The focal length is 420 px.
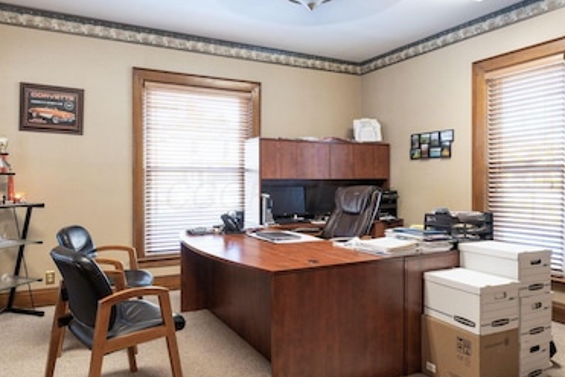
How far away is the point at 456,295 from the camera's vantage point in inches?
94.8

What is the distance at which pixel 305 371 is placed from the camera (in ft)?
7.32

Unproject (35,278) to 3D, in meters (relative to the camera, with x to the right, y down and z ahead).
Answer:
(-2.19, 0.80, 3.57)

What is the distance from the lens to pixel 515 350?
242cm

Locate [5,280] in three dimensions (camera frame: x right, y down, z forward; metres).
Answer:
(-2.41, 0.80, 3.50)

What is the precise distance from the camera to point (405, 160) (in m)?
5.20

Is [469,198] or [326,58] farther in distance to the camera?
[326,58]

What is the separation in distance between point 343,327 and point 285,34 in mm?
3407

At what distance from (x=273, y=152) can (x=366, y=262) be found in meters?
2.53

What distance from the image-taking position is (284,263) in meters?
2.29

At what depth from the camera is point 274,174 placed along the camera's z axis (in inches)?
185

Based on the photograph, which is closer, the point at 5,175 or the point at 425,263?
the point at 425,263

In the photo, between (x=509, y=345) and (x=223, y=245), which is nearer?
(x=509, y=345)

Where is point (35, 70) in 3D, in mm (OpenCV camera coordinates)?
(-2346, -1116, 3857)

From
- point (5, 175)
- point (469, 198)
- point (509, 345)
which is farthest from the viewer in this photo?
point (469, 198)

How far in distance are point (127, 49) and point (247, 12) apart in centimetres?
132

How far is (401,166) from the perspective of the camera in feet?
17.3

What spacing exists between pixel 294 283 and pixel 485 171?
9.72ft

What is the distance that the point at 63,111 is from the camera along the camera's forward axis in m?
3.97

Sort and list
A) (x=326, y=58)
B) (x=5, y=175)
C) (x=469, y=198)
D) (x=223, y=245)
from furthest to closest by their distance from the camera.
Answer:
1. (x=326, y=58)
2. (x=469, y=198)
3. (x=5, y=175)
4. (x=223, y=245)

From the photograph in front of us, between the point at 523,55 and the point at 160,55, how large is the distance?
3552 millimetres

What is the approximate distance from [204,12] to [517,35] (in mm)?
2933

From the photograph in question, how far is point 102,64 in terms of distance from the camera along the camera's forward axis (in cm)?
416
